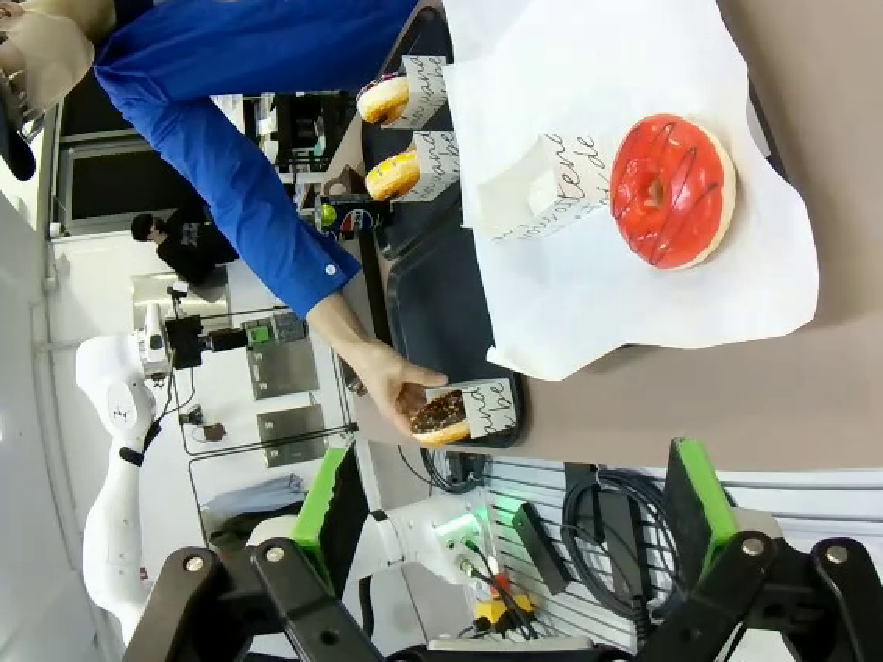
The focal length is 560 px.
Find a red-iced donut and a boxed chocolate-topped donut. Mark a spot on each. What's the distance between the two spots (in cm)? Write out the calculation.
Red-iced donut: at (671, 192), depth ~ 31.7 cm
Boxed chocolate-topped donut: at (442, 412), depth ~ 61.3 cm
Offset in the image plane ~ 24.9 cm
Depth offset = 61.3 - 31.7 = 29.6 cm
Straight-line distance = sqrt(offset in the image plane**2 + depth offset**2) = sqrt(24.9**2 + 29.6**2) = 38.7 cm
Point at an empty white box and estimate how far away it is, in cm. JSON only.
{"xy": [535, 183], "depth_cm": 41.5}
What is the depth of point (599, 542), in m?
0.713
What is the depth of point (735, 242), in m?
0.308
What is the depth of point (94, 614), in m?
2.897
